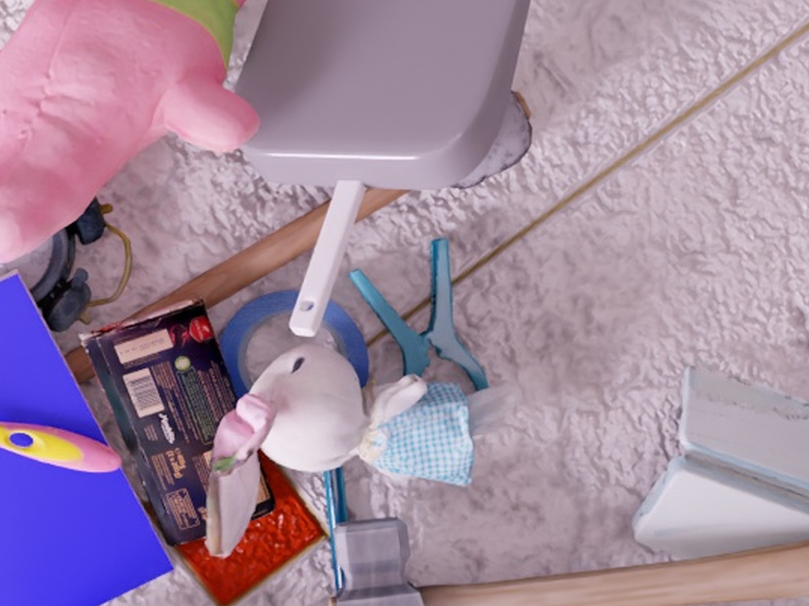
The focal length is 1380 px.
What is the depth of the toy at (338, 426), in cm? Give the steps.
Endpoints: (206, 548), (511, 392)
Physical size ≈ 20.2 cm
Size in pixels = √((511 − 206)² + (548 − 392)²) = 343 px
Distance from the camera = focal length × physical size / size in pixels = 1380 × 20.2 / 343 = 81.3 cm
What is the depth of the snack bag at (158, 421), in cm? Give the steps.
Endpoints: (128, 322), (202, 539)
Physical size ≈ 13.8 cm
Size in pixels = √((202 − 128)² + (539 − 322)²) = 229 px
Distance from the camera = focal length × physical size / size in pixels = 1380 × 13.8 / 229 = 83.2 cm
